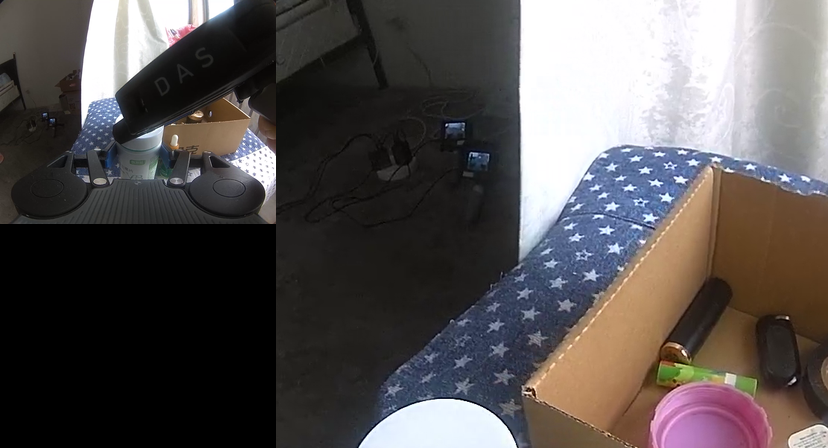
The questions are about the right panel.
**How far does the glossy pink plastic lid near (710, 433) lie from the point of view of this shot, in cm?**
I'd say 31.2 cm.

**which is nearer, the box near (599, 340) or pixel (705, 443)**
Should be the box near (599, 340).

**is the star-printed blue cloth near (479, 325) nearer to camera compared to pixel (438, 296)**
yep

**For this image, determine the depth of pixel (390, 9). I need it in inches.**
81.4 in from the camera.

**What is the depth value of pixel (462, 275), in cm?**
The depth is 123.2 cm.

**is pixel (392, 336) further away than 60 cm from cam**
yep

